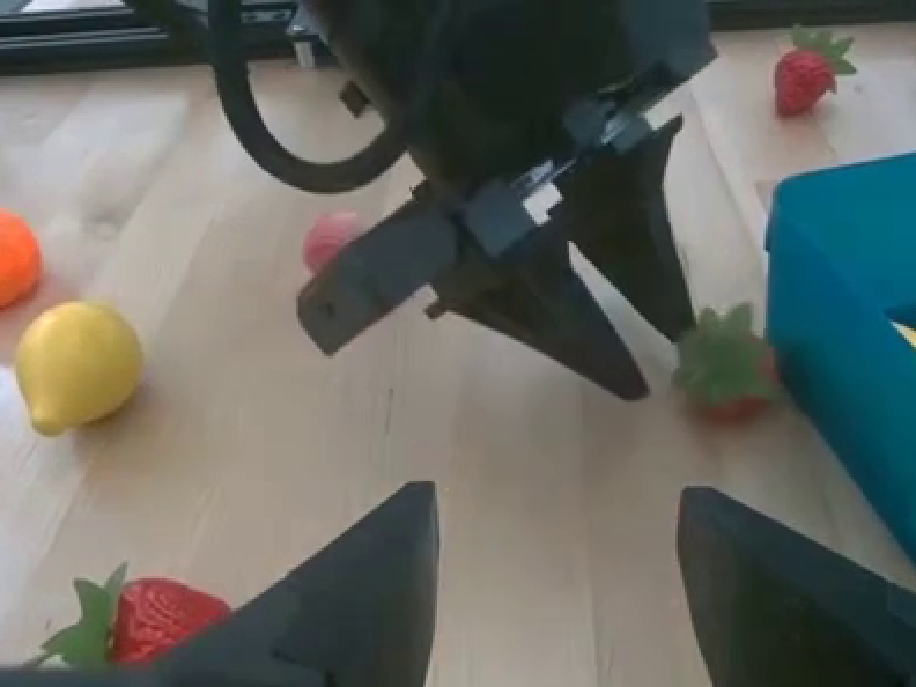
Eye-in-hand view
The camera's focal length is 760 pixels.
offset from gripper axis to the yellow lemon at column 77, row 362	Left: 16.3 cm and down: 2.5 cm
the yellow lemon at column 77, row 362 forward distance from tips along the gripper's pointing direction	17.2 cm
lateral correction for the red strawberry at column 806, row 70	Right
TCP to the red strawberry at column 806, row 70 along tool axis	35.7 cm
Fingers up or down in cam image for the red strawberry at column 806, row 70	Up
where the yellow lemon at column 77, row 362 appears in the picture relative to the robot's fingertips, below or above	Above
